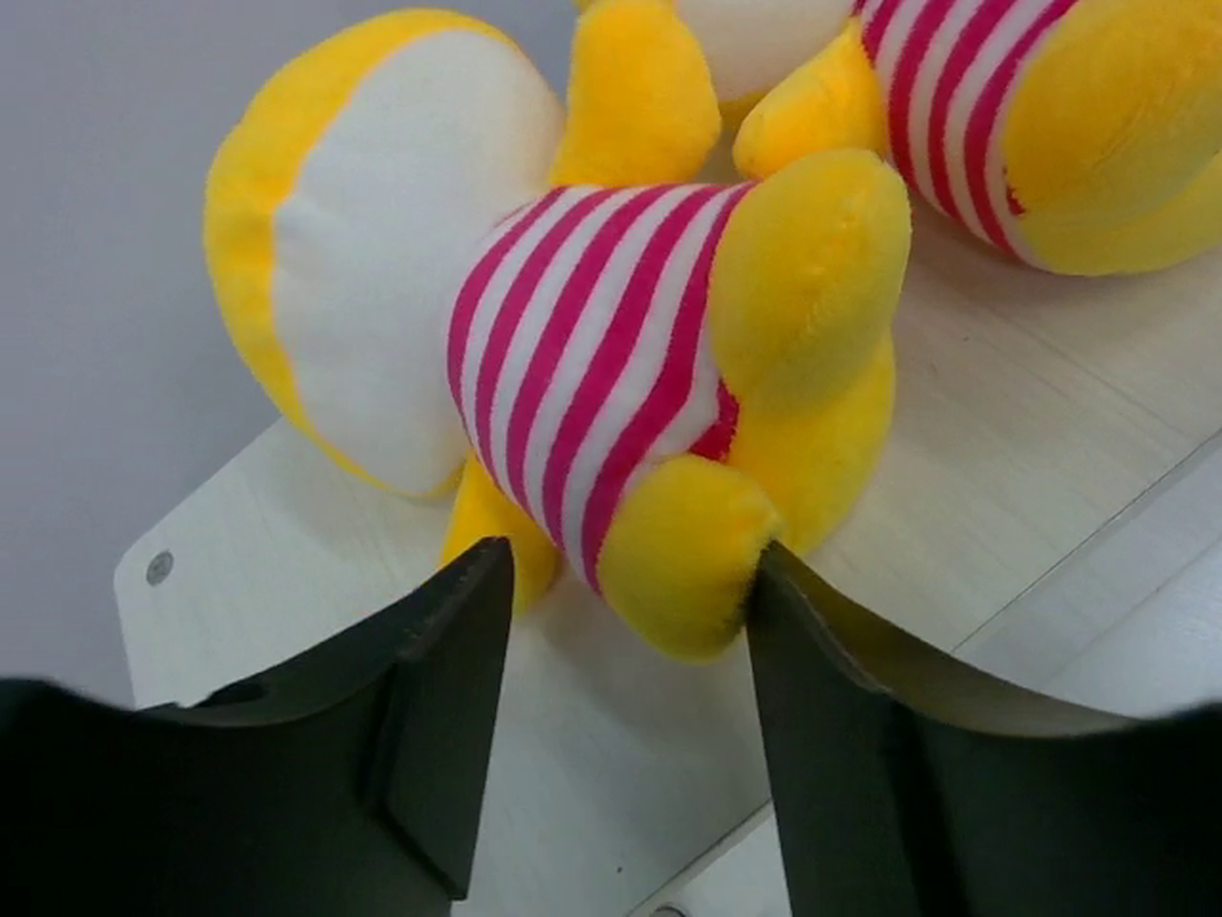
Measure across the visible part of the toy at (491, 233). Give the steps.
Physical size ≈ 14.1 cm
Opposite edges: (276, 75), (854, 499)
Size in the image = √((854 − 276)² + (499 − 75)²) = 717 px
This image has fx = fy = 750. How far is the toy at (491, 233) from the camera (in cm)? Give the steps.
Depth = focal length × physical size / size in the image = 750 × 14.1 / 717 = 14.7 cm
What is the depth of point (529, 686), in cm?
18.4
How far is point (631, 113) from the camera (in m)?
0.14
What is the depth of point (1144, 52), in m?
0.11
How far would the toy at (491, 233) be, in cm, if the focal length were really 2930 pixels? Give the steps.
Depth = focal length × physical size / size in the image = 2930 × 14.1 / 717 = 57.6 cm
